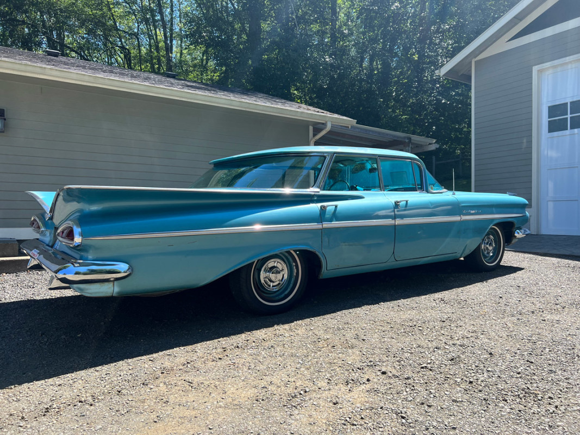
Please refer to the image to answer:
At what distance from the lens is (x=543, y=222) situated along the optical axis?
9875mm

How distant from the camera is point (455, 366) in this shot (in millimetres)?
2572

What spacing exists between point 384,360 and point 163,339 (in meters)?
1.54

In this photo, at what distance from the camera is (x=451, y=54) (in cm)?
2248

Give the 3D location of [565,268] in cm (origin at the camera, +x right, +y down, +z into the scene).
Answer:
(363, 67, 566)

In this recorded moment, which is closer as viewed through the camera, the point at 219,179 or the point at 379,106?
the point at 219,179

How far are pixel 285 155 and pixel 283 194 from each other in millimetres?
627

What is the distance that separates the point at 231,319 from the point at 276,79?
19.9 metres

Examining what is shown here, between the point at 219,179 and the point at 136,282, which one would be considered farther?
the point at 219,179

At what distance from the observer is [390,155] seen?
457 cm

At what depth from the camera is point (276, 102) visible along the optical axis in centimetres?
974

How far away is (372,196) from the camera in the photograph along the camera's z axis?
4.20 meters

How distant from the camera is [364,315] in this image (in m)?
3.55

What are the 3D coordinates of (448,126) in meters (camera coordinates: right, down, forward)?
(8.26, -4.71, 22.33)

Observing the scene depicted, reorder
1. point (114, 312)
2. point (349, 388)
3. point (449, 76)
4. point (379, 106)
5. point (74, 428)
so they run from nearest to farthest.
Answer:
point (74, 428)
point (349, 388)
point (114, 312)
point (449, 76)
point (379, 106)

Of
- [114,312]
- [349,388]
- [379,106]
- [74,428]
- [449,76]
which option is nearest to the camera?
[74,428]

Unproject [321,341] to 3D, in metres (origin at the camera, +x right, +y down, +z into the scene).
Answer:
(0.22, 0.86, 2.96)

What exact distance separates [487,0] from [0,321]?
25.7 m

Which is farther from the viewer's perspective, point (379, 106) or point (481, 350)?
point (379, 106)

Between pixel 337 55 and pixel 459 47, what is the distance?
6.32 m

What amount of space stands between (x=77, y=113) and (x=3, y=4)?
754 inches

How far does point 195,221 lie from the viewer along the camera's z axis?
306 centimetres

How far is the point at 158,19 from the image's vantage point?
91.1 feet
